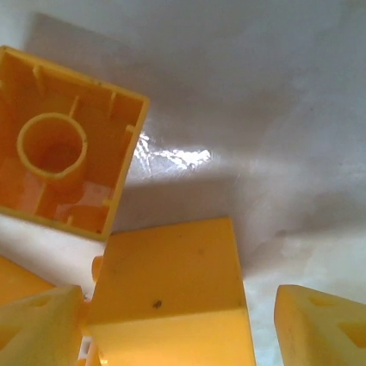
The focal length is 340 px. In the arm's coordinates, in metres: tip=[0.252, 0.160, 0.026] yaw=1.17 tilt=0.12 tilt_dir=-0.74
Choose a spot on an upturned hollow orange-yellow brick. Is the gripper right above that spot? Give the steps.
Upturned hollow orange-yellow brick: at (44, 154)
Spot straight below the gripper: (179, 302)
Error right in the image: about -0.031 m
Error up in the image: about 0.041 m
Image right, in the arm's axes = (cos(yaw), sin(yaw)) = (cos(1.17), sin(1.17)) = (0.390, 0.921)
Image up, in the arm's axes = (-sin(yaw), cos(yaw)) = (-0.921, 0.390)
Move = error right * image right + error up * image up = -0.031 * (0.390, 0.921) + 0.041 * (-0.921, 0.390) = (-0.050, -0.013) m
Target = tip + move = (0.252, 0.160) + (-0.050, -0.013) = (0.202, 0.147) m
Distance to move = sqrt((-0.050)^2 + (-0.013)^2) = 0.052 m
Lined up (within 0.02 m)? 0.052 >= 0.02, so no
